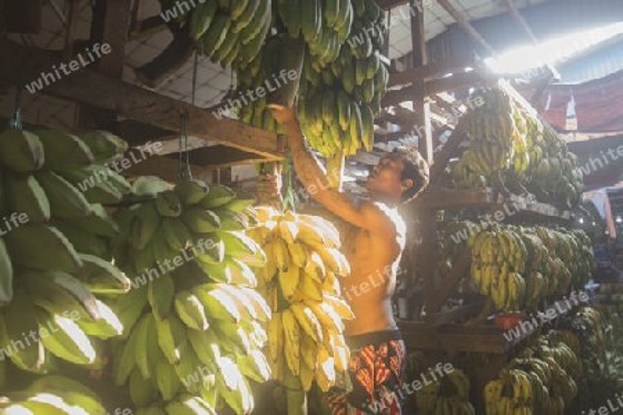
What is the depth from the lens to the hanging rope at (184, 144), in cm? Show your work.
Opposite edges: (185, 114), (185, 180)
True size across the line of sight ≈ 19.3 cm
Apparent size = 180 − 114 = 66 px
Focal length ≈ 440 px
Distance = focal length × true size ÷ apparent size = 440 × 19.3 ÷ 66 = 128.7 cm
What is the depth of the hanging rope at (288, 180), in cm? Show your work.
Opposite edges: (289, 151), (288, 210)
True size across the line of sight ≈ 22.5 cm
Apparent size = √((289 − 288)² + (210 − 151)²) = 59 px
Distance = focal length × true size ÷ apparent size = 440 × 22.5 ÷ 59 = 167.8 cm
